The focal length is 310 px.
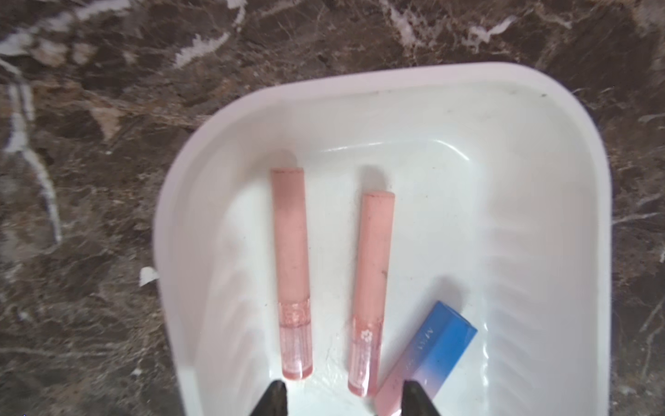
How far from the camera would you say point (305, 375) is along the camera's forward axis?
0.544ft

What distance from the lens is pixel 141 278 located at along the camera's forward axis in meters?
0.165

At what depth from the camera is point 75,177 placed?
0.517 ft

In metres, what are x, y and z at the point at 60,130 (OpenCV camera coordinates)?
(-0.129, -0.034, 0.155)

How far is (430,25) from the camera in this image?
6.52 inches

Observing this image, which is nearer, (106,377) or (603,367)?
(603,367)

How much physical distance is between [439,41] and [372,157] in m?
0.068

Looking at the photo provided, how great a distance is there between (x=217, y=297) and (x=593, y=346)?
0.519ft

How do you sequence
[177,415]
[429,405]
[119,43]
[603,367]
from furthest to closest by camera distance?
[177,415] > [119,43] > [603,367] > [429,405]

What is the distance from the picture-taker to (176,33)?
0.155 metres

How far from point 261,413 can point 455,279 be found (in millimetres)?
138

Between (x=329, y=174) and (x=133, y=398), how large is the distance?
0.159 metres

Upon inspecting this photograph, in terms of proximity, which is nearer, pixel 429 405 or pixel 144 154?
pixel 429 405

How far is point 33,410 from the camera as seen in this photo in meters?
0.168

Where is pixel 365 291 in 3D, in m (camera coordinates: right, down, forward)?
(0.018, 0.043, 0.167)

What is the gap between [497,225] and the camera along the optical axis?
0.557 ft

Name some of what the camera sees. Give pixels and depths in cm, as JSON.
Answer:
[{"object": "storage box", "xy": [391, 78], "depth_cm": 10.1}, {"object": "pink-and-blue lipstick", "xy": [434, 348], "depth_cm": 16.1}]

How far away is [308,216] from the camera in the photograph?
16.6 centimetres
